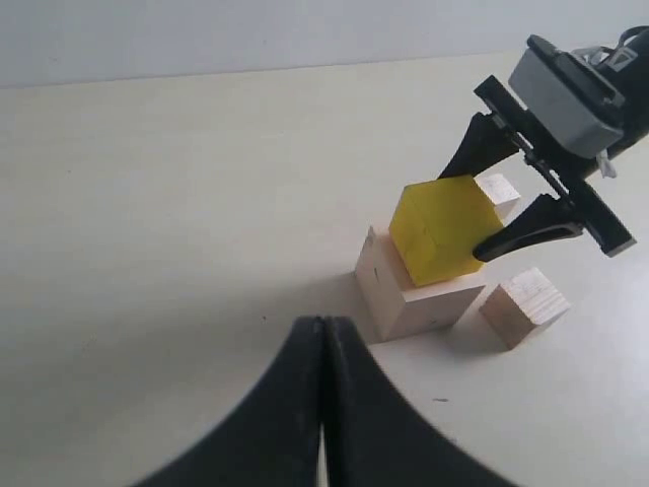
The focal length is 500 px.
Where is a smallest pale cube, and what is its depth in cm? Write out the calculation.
Position in the image: (523, 304)
Edges: (494, 329), (551, 283)
Size in the image = √((551 − 494)² + (329 − 283)²) = 73 px
Actual size ≈ 6.8 cm
Distance = focal length × actual size ÷ size in the image = 500 × 6.8 ÷ 73 = 46.6 cm
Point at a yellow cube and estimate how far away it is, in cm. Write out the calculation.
Position in the image: (444, 217)
Edges: (394, 241), (495, 214)
Size in the image = √((495 − 394)² + (241 − 214)²) = 105 px
Actual size ≈ 8.3 cm
Distance = focal length × actual size ÷ size in the image = 500 × 8.3 ÷ 105 = 39.5 cm
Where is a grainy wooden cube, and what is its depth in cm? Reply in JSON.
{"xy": [404, 309], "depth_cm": 41.5}
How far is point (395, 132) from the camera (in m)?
0.650
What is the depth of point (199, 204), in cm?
53.1
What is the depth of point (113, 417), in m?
0.390
